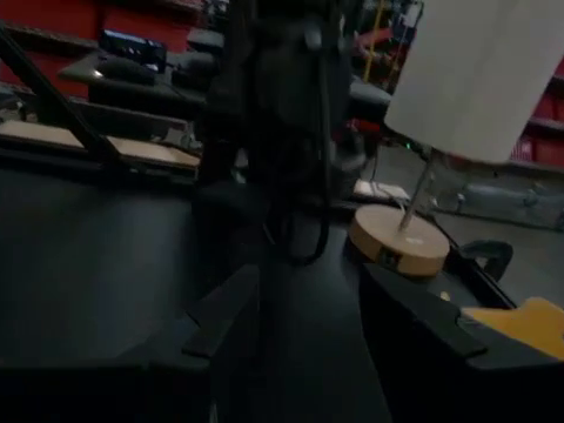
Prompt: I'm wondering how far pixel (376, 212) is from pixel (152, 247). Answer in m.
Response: around 0.337 m

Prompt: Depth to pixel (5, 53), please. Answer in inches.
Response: around 17.4 in

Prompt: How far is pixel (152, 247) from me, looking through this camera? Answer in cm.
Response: around 42.6 cm

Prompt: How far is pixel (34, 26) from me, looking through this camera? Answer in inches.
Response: around 86.3 in

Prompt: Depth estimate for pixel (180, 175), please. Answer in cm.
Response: around 57.1 cm

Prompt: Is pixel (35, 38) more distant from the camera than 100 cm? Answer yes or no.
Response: yes

